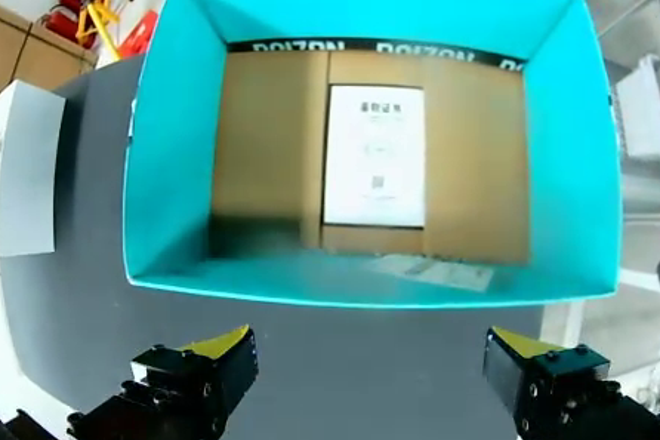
Question: Where would you grab the teal cardboard box at x=172, y=125, its right or left side, to pull it in toward the middle of the image?
Answer: right

Question: Would nudging the camera rightward bring the teal cardboard box at x=172, y=125 closer to the middle of the view?
Answer: no

